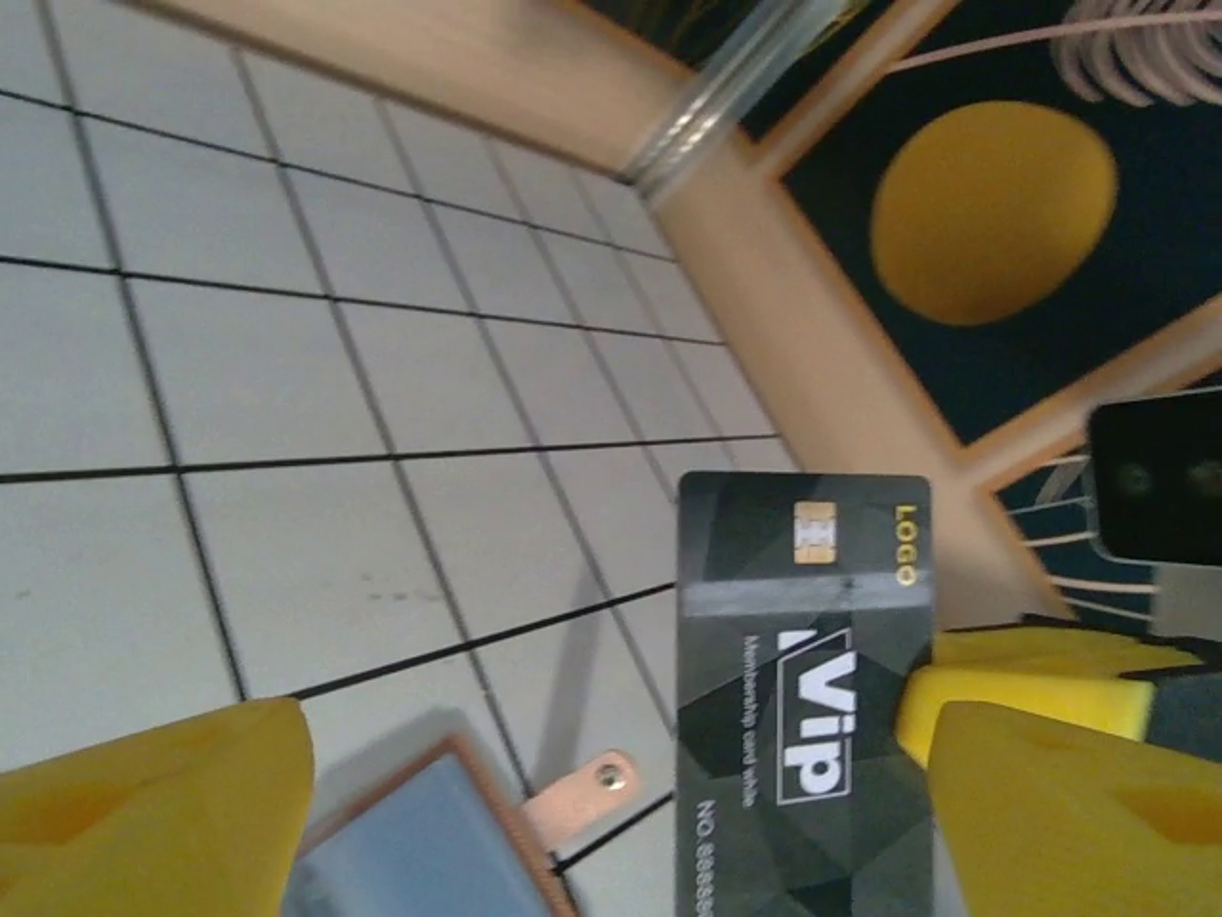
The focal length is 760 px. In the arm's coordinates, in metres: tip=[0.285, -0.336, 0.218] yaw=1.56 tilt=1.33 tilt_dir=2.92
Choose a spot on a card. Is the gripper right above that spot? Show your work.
Card: at (802, 688)
Going straight down, the gripper lands: below the picture
Gap right in the picture ≈ 0.047 m
Gap up in the picture ≈ 0.025 m
Picture right, in the arm's axes = (cos(yaw), sin(yaw)) = (cos(1.56), sin(1.56)) = (0.011, 1.000)
Picture up, in the arm's axes = (-sin(yaw), cos(yaw)) = (-1.000, 0.011)
Move = gap right × picture right + gap up × picture up = 0.047 × (0.011, 1.000) + 0.025 × (-1.000, 0.011) = (-0.024, 0.047) m
New position = tip + move = (0.285, -0.336) + (-0.024, 0.047) = (0.261, -0.289) m
Length of the move = √((-0.024)² + 0.047²) = 0.053 m
Lined up (within 0.02 m)? 0.053 ≥ 0.02, so no
